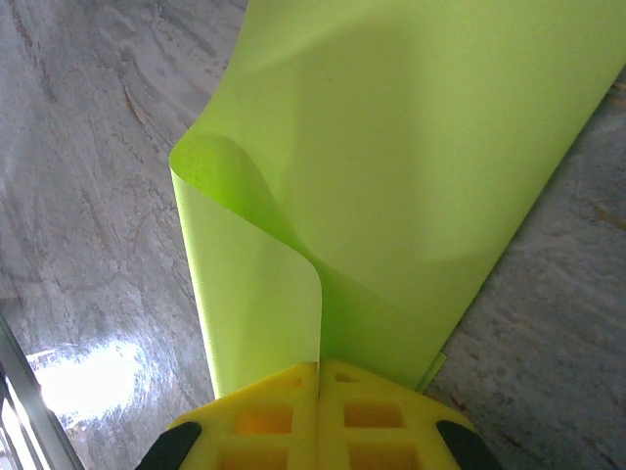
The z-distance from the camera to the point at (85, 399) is 191 millimeters.
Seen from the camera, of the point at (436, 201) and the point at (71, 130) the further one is the point at (71, 130).
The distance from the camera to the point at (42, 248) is 225 millimeters.
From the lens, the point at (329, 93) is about 91 millimeters away.
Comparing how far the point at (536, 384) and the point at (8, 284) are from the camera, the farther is the point at (8, 284).
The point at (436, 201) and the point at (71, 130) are 195 millimeters apart.
